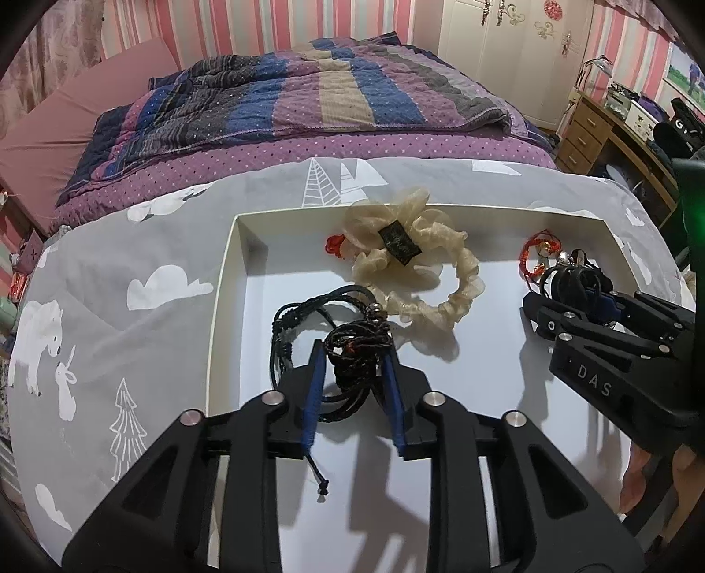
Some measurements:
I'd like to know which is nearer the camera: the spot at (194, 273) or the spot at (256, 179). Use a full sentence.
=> Looking at the spot at (194, 273) and the spot at (256, 179), the camera sits closer to the spot at (194, 273).
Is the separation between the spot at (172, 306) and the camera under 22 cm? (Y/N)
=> Y
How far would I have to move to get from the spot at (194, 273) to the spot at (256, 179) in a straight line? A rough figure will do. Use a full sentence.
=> The estimated distance from the spot at (256, 179) to the spot at (194, 273) is 11 cm.
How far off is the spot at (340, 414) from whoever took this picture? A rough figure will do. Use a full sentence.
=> Looking through the camera, the spot at (340, 414) is about 13 cm away.
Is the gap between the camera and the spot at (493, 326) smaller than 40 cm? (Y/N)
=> Y
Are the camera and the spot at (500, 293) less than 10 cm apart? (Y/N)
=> N
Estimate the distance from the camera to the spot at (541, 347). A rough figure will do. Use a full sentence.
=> The spot at (541, 347) has a depth from the camera of 15 cm.
